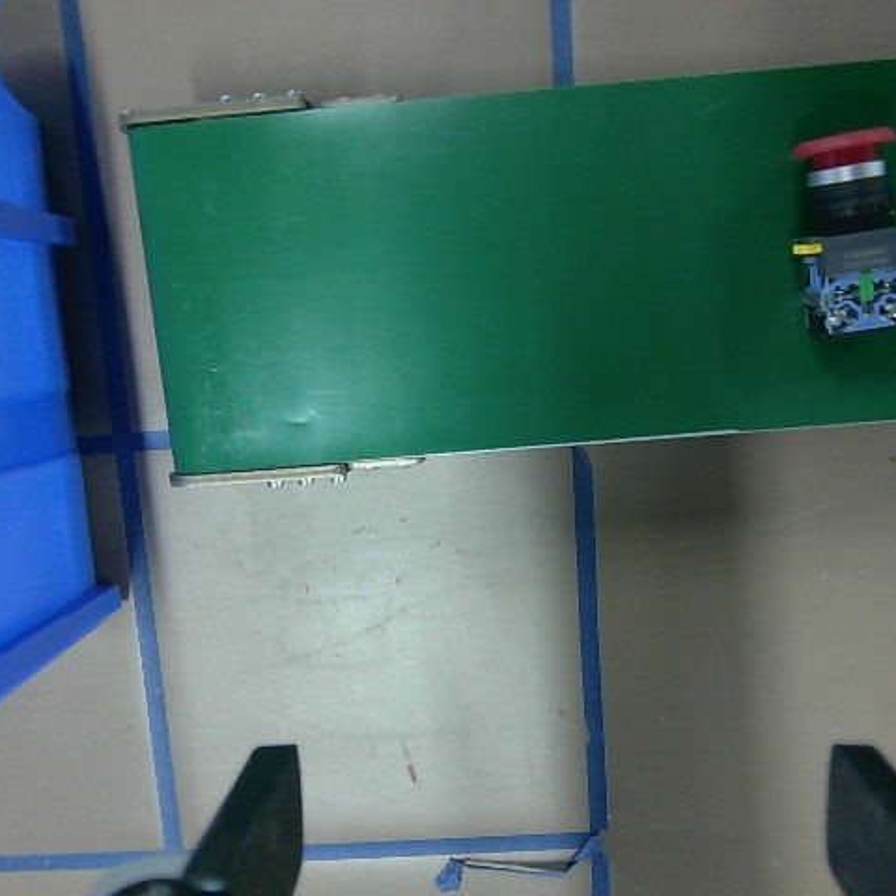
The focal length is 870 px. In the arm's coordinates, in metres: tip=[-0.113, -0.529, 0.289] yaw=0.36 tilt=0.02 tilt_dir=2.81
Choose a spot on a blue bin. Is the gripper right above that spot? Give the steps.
Blue bin: at (0, 588)
Going straight down, the gripper lands at: (541, 503)
Offset right in the image ≈ -0.237 m
Offset up in the image ≈ -0.020 m
Image right, in the arm's axes = (cos(yaw), sin(yaw)) = (cos(0.36), sin(0.36)) = (0.936, 0.352)
Image up, in the arm's axes = (-sin(yaw), cos(yaw)) = (-0.352, 0.936)
Move = offset right · image right + offset up · image up = -0.237 · (0.936, 0.352) + (-0.020) · (-0.352, 0.936) = (-0.215, -0.102) m
Goal = tip + move = (-0.113, -0.529) + (-0.215, -0.102) = (-0.328, -0.631) m
Distance to move = √((-0.215)² + (-0.102)²) = 0.238 m
Lined up (within 0.02 m)? 0.238 ≥ 0.02, so no
